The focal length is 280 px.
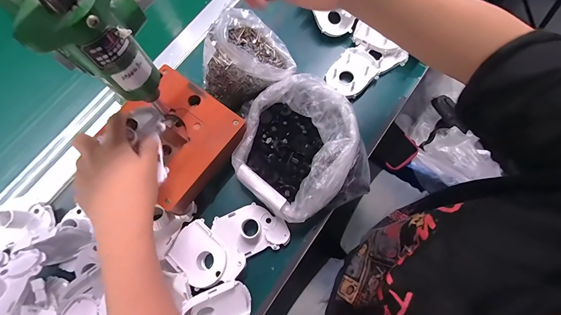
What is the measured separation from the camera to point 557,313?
0.610 feet

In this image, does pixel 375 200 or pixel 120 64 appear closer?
pixel 120 64

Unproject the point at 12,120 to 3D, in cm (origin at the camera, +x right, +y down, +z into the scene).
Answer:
(-101.2, -13.8, 104.1)

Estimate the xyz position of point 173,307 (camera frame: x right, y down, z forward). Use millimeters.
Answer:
(-100, 141, 259)

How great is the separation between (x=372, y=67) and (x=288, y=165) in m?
0.214

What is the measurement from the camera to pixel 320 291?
51.4cm

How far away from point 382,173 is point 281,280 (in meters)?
0.319

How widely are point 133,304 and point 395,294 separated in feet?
0.787

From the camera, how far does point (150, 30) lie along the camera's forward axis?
1004mm

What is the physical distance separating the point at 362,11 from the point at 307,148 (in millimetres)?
204

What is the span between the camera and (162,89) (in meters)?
0.379

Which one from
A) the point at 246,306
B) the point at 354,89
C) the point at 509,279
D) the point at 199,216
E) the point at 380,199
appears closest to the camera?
the point at 509,279

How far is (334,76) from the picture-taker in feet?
1.478

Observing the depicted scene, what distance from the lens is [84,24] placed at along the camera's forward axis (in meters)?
0.184

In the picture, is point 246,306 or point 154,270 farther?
point 246,306

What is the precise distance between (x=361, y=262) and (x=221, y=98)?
330mm

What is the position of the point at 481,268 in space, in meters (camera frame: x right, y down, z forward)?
(0.167, 0.092, 0.229)

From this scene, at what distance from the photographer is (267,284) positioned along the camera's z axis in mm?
376

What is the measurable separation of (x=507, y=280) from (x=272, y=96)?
1.040 ft

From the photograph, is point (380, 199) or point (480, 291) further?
point (380, 199)

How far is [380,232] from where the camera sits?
1.279 ft

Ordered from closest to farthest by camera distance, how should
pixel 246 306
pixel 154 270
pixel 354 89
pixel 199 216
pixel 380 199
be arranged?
pixel 154 270, pixel 246 306, pixel 199 216, pixel 354 89, pixel 380 199

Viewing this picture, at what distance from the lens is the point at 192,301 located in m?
0.331
